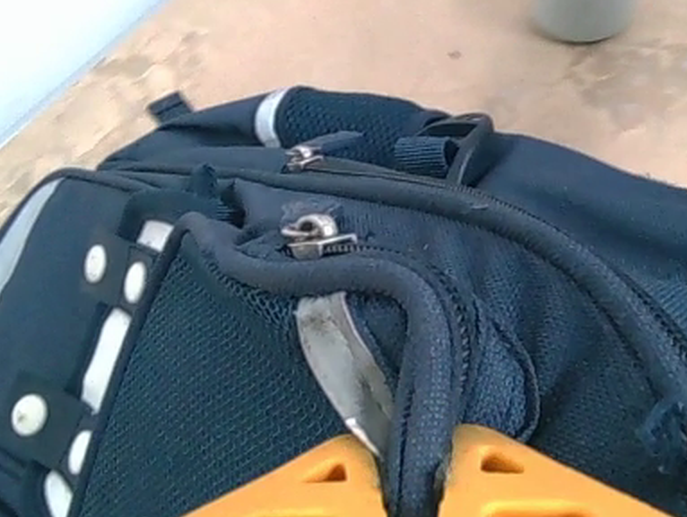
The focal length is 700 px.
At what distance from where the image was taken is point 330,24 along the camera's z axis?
21.13 inches

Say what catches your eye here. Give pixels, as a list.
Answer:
- bag [445, 322]
- zipper slider [311, 228]

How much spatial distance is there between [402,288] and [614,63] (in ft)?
1.447

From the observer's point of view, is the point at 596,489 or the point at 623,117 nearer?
the point at 596,489

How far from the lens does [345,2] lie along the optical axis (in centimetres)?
55.1

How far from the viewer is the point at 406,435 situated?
8.1cm

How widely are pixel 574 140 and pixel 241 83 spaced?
242 millimetres

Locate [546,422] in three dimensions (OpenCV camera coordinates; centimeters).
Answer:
(3.0, 2.4, 10.1)

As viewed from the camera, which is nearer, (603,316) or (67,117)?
(603,316)

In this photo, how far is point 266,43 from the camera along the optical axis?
0.535 metres

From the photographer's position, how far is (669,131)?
426 millimetres

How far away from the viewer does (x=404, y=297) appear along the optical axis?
9.1cm

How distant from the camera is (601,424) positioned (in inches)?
3.80

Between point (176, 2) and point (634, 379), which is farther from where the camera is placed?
point (176, 2)

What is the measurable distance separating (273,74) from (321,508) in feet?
1.539

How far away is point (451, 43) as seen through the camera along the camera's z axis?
1.653 ft

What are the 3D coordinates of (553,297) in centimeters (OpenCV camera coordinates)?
(3.3, 0.6, 10.7)

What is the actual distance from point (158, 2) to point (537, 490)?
0.662 metres
